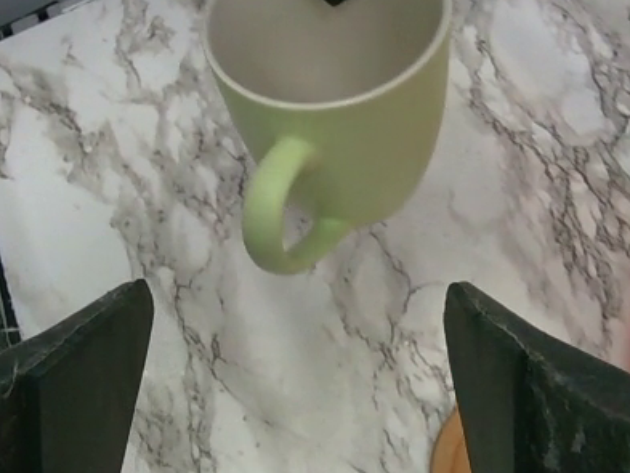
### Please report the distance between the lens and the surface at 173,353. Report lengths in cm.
Around 34.5 cm.

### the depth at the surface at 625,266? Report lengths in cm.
33.0 cm.

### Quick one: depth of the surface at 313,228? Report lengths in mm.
231 mm from the camera.

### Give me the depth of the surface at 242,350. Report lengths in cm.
The surface at 242,350 sits about 34.1 cm away.

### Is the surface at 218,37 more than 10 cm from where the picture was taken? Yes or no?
yes

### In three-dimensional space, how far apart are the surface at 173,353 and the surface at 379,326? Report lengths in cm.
I get 11.2 cm.

